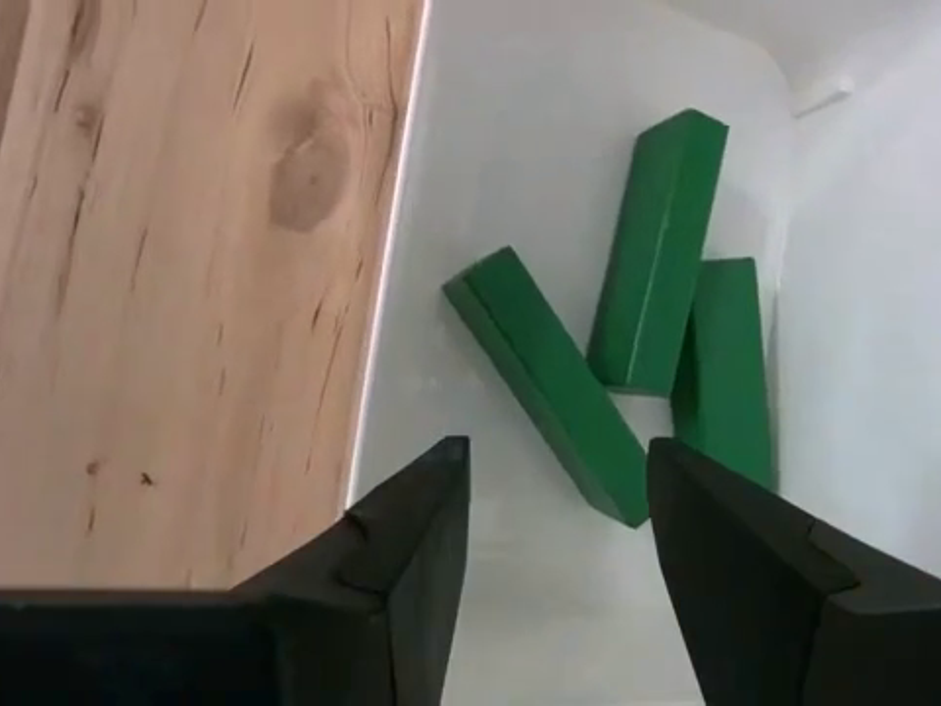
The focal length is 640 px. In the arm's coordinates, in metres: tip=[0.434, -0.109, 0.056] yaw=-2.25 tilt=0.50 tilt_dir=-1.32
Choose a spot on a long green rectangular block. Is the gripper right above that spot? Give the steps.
Long green rectangular block: pixel (718, 391)
Spot straight below the gripper: (474, 440)
Gap right in the image ≈ 0.064 m
Gap up in the image ≈ 0.013 m
Image right, in the arm's axes = (cos(yaw), sin(yaw)) = (cos(-2.25), sin(-2.25)) = (-0.628, -0.778)
Image up, in the arm's axes = (-sin(yaw), cos(yaw)) = (0.778, -0.628)
Move = gap right × image right + gap up × image up = 0.064 × (-0.628, -0.778) + 0.013 × (0.778, -0.628) = (-0.030, -0.058) m
Target = tip + move = (0.434, -0.109) + (-0.030, -0.058) = (0.404, -0.167) m
Distance to move = √((-0.030)² + (-0.058)²) = 0.065 m
Lined up (within 0.02 m)? 0.065 ≥ 0.02, so no
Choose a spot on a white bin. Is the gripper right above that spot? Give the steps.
White bin: pixel (896, 195)
Spot straight below the gripper: (474, 440)
Gap right in the image ≈ 0.105 m
Gap up in the image ≈ 0.066 m
Image right, in the arm's axes = (cos(yaw), sin(yaw)) = (cos(-2.25), sin(-2.25)) = (-0.628, -0.778)
Image up, in the arm's axes = (-sin(yaw), cos(yaw)) = (0.778, -0.628)
Move = gap right × image right + gap up × image up = 0.105 × (-0.628, -0.778) + 0.066 × (0.778, -0.628) = (-0.015, -0.123) m
Target = tip + move = (0.434, -0.109) + (-0.015, -0.123) = (0.419, -0.232) m
Distance to move = √((-0.015)² + (-0.123)²) = 0.124 m
Lined up (within 0.02 m)? 0.124 ≥ 0.02, so no
